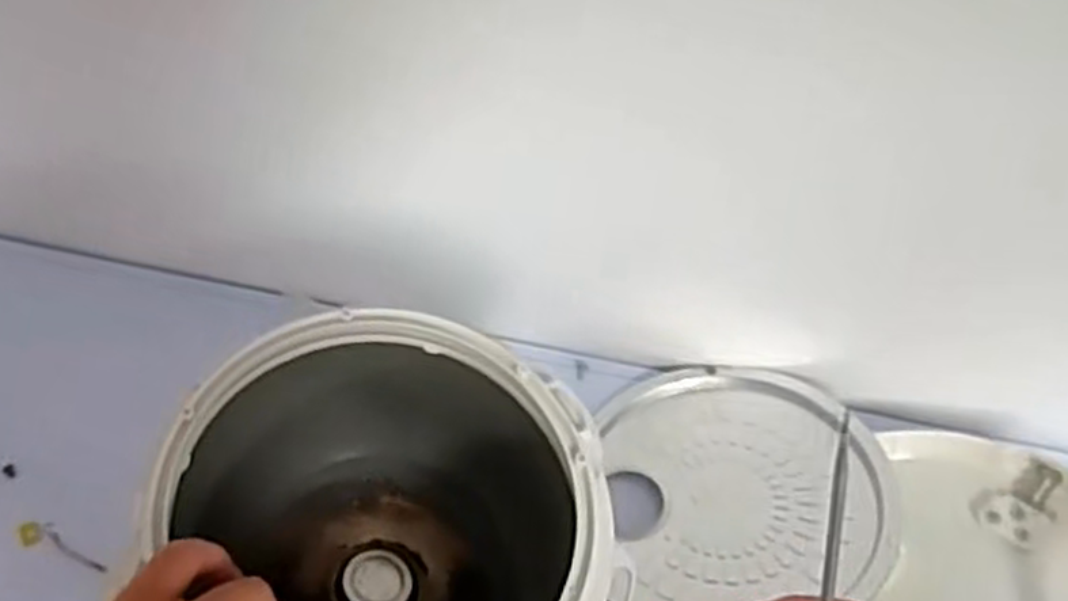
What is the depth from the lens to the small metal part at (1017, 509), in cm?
60.9
